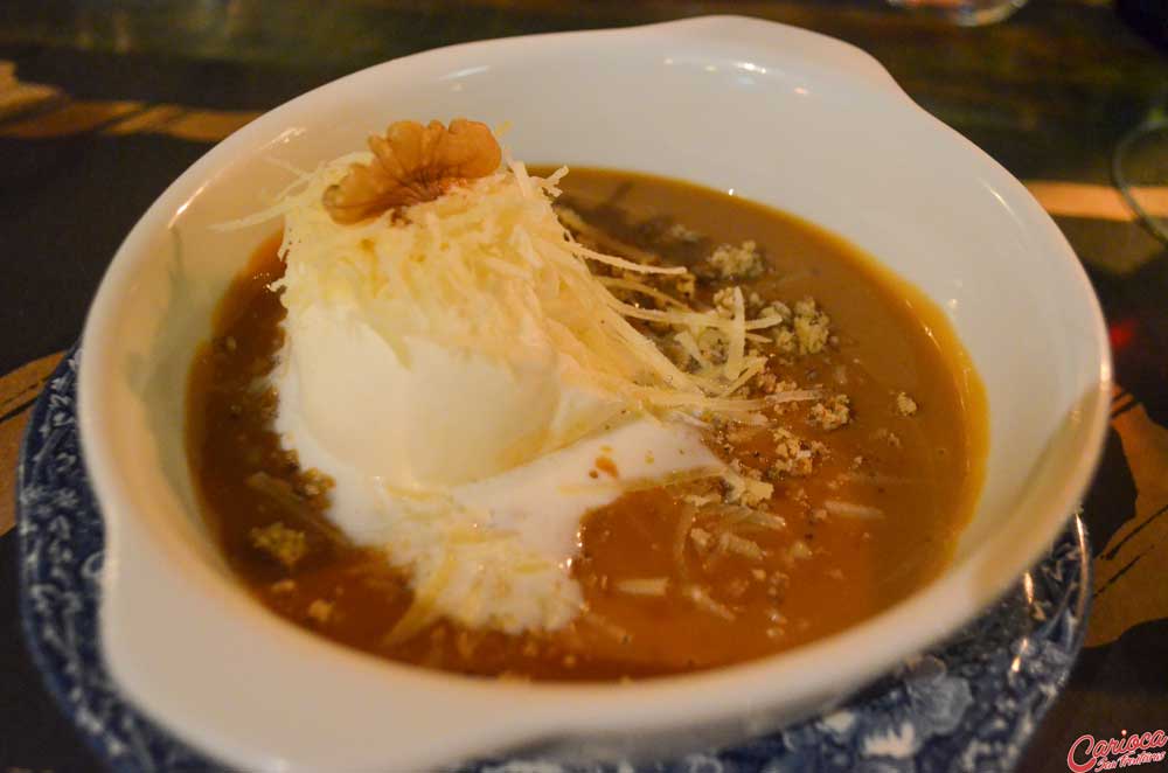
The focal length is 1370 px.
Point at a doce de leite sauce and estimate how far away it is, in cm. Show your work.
Location: (579, 431)
Edge pixels: (194, 413), (982, 443)
Size in the image = √((982 - 194)² + (443 - 413)²) = 789 px
True size ≈ 12.0 cm
Distance = focal length · true size / size in the image = 1370 · 12.0 / 789 = 20.8 cm
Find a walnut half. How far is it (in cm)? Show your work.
Location: (412, 167)
Edge pixels: (324, 202), (492, 134)
Size in the image = √((492 - 324)² + (202 - 134)²) = 181 px
True size ≈ 2.7 cm
Distance = focal length · true size / size in the image = 1370 · 2.7 / 181 = 20.4 cm
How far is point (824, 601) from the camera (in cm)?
19.8
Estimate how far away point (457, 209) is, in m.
0.204
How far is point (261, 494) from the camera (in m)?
0.205
